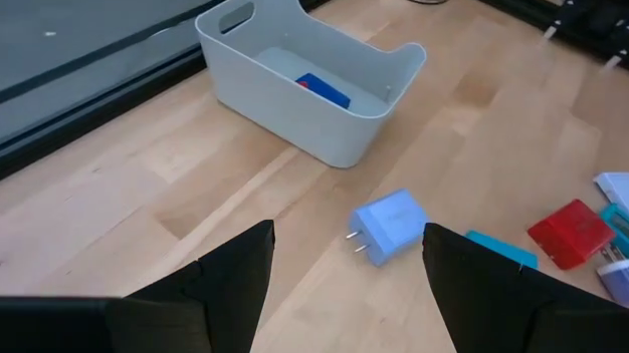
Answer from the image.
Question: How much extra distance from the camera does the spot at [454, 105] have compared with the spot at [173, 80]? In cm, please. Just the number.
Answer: 5.9

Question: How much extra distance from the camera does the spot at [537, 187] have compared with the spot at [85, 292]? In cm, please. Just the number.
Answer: 12.5

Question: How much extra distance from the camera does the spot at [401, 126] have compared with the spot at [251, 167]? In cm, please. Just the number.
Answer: 6.4

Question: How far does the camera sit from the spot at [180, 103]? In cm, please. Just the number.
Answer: 34.2

